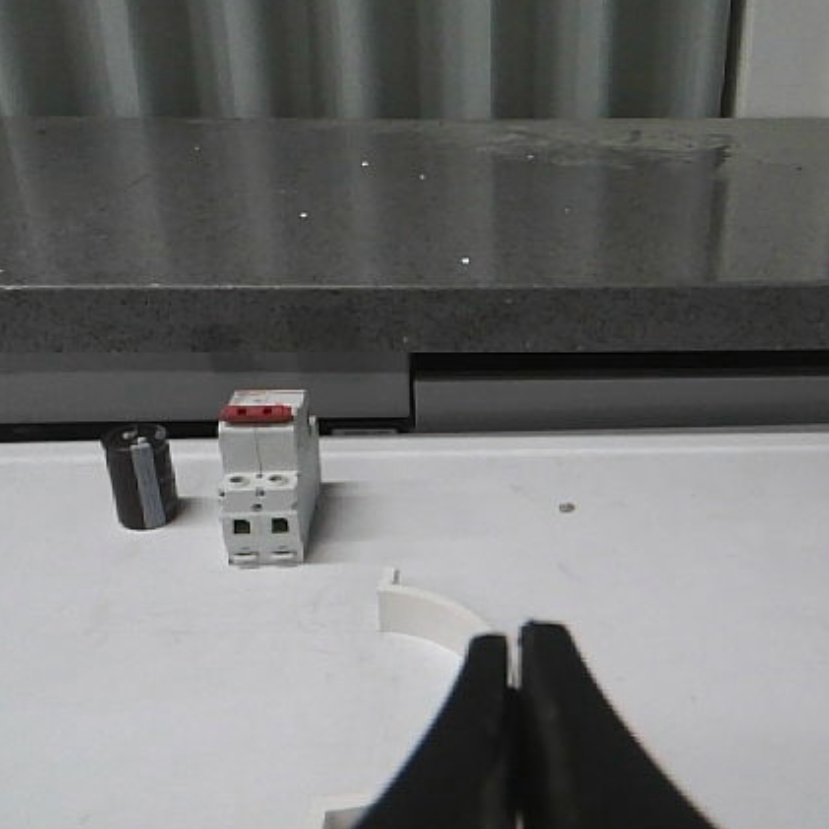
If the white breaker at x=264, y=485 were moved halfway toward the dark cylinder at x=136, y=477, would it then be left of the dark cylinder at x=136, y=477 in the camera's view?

no

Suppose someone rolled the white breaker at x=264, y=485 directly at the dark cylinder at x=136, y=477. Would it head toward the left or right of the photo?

left

